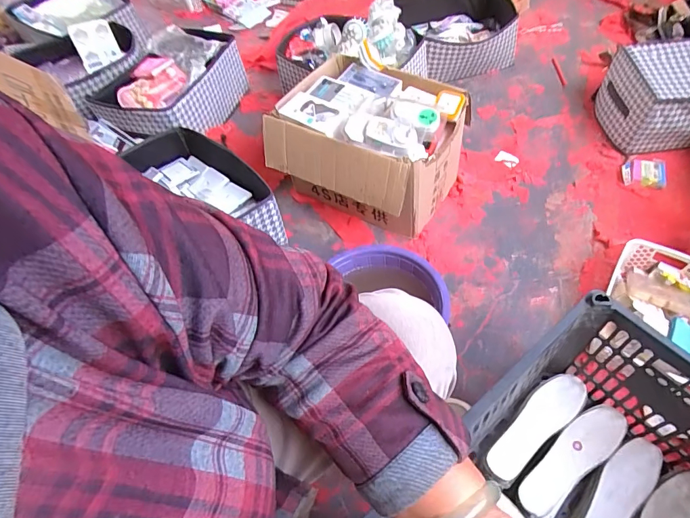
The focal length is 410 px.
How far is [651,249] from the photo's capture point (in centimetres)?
84.7

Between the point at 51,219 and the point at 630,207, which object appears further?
the point at 630,207

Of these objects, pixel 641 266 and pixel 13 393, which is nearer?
pixel 13 393

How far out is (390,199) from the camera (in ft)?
2.89

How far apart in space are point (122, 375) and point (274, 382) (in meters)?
0.14

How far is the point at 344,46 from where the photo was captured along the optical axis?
4.196 feet

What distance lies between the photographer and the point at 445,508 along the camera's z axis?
0.885 ft

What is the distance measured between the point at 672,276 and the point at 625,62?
25.89 inches

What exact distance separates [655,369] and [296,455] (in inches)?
20.88

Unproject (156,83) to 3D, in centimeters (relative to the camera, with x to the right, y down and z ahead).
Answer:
(-60.9, -57.4, 142.9)

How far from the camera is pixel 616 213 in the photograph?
1.02 m

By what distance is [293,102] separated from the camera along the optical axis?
3.281ft

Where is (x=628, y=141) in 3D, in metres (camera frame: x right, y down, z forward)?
(0.816, -0.337, 1.101)

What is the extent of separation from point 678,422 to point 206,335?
0.72 meters

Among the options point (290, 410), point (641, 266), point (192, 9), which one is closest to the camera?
point (290, 410)

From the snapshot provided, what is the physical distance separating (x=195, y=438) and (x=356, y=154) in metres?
0.71

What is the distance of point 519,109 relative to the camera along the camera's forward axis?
130.7cm

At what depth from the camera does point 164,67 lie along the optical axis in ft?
4.67

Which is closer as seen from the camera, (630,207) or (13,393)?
(13,393)

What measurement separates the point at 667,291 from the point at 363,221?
72.0cm

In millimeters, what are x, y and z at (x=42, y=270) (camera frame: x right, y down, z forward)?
(-114, 4, 172)

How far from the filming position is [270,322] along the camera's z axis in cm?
27.9

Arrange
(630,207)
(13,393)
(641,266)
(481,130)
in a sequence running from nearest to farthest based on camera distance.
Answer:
(13,393) → (641,266) → (630,207) → (481,130)
